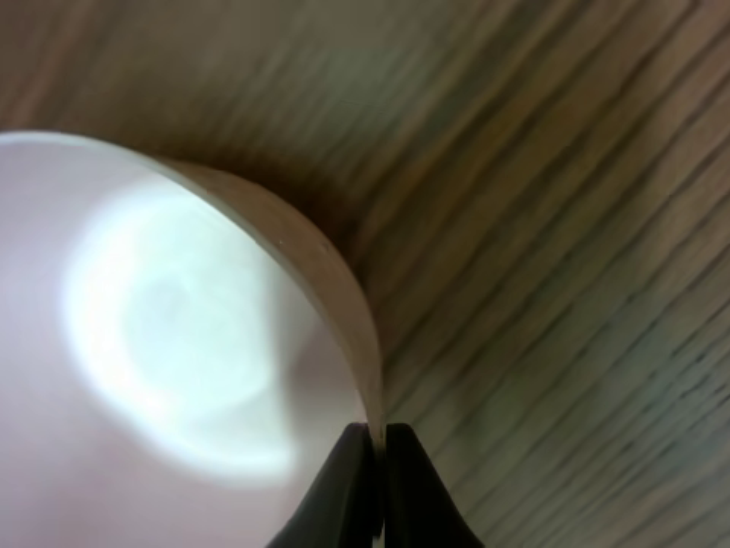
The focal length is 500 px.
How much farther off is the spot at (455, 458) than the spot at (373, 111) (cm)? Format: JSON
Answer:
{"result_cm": 2.5}
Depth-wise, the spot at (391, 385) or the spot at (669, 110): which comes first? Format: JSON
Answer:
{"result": "spot at (669, 110)"}
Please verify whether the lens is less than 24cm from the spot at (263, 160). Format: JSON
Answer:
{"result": true}
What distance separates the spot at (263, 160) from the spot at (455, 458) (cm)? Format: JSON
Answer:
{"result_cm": 10.5}
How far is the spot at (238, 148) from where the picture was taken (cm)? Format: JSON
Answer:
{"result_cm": 13.4}
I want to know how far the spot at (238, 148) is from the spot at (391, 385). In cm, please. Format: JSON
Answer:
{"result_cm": 8.1}
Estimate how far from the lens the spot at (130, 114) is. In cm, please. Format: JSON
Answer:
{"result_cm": 13.5}
